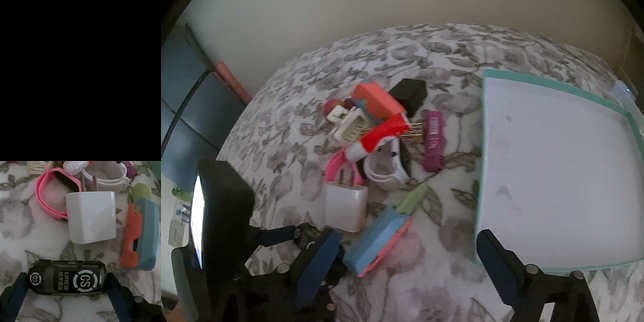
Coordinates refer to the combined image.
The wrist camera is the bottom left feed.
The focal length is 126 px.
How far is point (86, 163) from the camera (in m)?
0.109
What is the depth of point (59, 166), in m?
0.141
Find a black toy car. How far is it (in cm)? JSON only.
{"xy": [78, 282], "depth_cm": 9.3}
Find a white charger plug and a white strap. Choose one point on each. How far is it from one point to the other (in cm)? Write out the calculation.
White charger plug: pixel (90, 217), depth ≈ 9.6 cm
White strap: pixel (107, 176), depth ≈ 14.1 cm
Offset in the image plane ≈ 7.4 cm
Depth offset = 14.1 - 9.6 = 4.5 cm
Straight-line distance = sqrt(offset in the image plane^2 + depth offset^2) = sqrt(7.4^2 + 4.5^2) = 8.7 cm
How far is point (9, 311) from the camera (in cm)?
6.7
